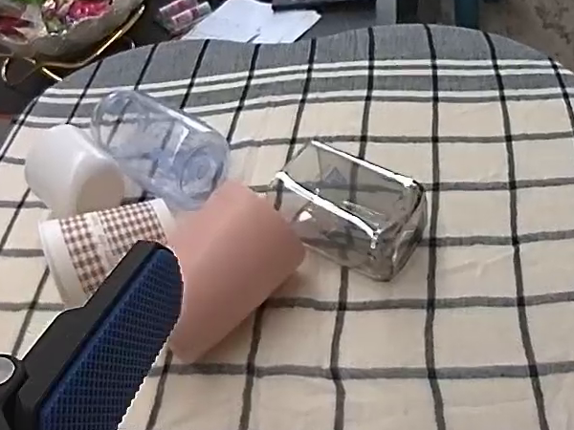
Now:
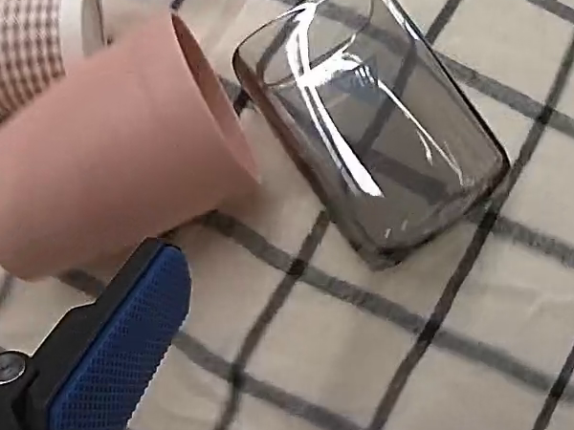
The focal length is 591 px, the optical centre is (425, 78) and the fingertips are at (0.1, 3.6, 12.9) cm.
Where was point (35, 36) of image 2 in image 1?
[145, 226]
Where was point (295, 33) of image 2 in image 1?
[289, 182]
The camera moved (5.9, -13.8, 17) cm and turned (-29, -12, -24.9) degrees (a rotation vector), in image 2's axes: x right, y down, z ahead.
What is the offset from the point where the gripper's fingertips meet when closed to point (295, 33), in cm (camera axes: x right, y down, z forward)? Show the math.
In image 1: (289, 182)
Lens distortion: small
With the camera's turn undone = (289, 182) rotated by (29, 12, 24.9) degrees = (445, -159)
Parallax in y = -159 - 33 = -192 px
Pixels from centre = -159 - 78 = -237 px
Depth = (focal length * move down - pixels from centre * move ahead) / parallax = (591 * (-13.8) - (-237) * 17) / (-192) = (-8155.8 - (-4029)) / (-192) = -4126.8 / (-192) = 21.5 cm
Right of the camera = (x - centre x) * depth / focal length = (295 - 425) * 21.5 / 591 = -4.7 cm
Down from the camera = (y - centre y) * depth / focal length = (33 - 78) * 21.5 / 591 = -1.6 cm
Offset = (right, down, depth) - fingertips = (-4.7, -1.6, 21.5) - (0.1, 3.6, 12.9) = (-4.8, -5.2, 8.6) cm
Between the fingers? no
